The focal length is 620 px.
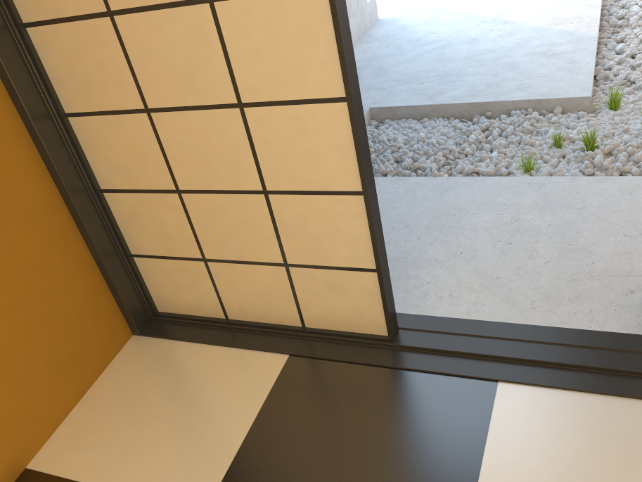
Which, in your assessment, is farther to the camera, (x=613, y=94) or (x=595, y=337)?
(x=613, y=94)

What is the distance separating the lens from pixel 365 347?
1.96m

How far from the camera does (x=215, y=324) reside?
2.18 meters

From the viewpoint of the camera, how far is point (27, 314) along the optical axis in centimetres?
183

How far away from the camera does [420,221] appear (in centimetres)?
275

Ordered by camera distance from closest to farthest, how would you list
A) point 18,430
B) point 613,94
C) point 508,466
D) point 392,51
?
point 508,466 → point 18,430 → point 613,94 → point 392,51

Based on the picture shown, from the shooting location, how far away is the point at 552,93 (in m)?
3.41

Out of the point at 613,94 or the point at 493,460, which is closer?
the point at 493,460

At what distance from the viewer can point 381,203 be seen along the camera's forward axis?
294 cm

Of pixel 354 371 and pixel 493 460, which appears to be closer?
pixel 493 460

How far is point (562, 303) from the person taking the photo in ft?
7.05

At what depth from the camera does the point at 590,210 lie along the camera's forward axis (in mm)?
2572

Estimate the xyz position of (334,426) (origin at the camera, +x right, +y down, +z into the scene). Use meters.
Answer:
(0.04, 0.53, 1.73)

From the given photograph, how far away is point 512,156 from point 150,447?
2.21 meters

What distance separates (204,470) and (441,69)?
3.09 m

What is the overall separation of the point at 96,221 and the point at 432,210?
57.4 inches

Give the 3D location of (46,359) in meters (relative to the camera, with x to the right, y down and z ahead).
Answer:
(-0.85, 0.37, 1.89)

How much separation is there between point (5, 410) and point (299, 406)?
86 cm

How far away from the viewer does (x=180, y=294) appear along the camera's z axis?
220 cm

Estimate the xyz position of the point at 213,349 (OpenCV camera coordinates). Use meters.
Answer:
(-0.37, 0.37, 2.11)

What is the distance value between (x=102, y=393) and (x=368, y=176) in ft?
3.80

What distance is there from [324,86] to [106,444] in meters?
1.23

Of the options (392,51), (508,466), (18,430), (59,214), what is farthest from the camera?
(392,51)
